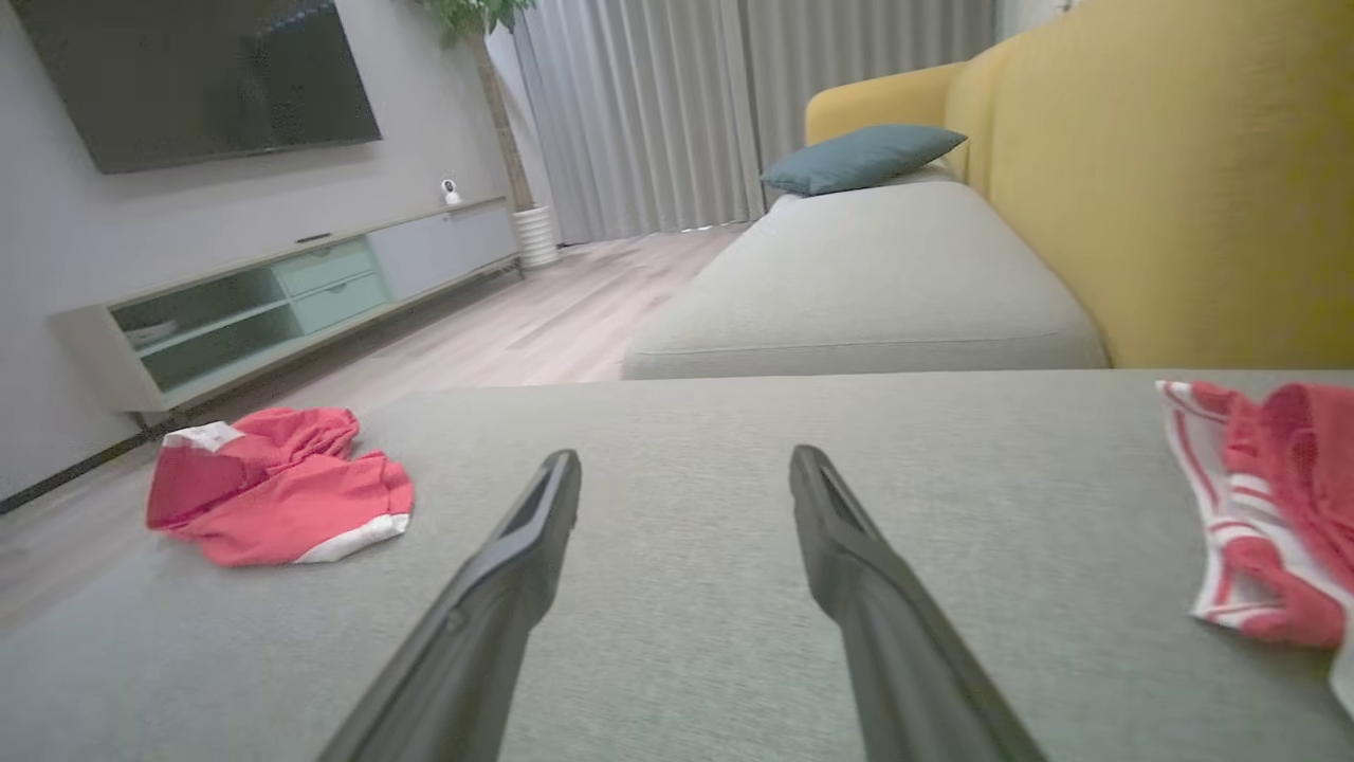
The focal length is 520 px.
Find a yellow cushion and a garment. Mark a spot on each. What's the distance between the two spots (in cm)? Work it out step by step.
Yellow cushion: at (1172, 151), depth: about 42.0 cm
Garment: at (266, 495), depth: about 36.4 cm
Offset in the image plane: about 76.5 cm
Depth offset = 42.0 - 36.4 = 5.6 cm
Total distance = sqrt(offset in the image plane^2 + depth offset^2) = sqrt(76.5^2 + 5.6^2) = 76.7 cm
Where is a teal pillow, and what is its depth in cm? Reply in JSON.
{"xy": [881, 151], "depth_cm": 148.7}
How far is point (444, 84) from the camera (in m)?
2.985
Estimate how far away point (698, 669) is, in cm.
20.0
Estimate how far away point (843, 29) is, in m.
2.968
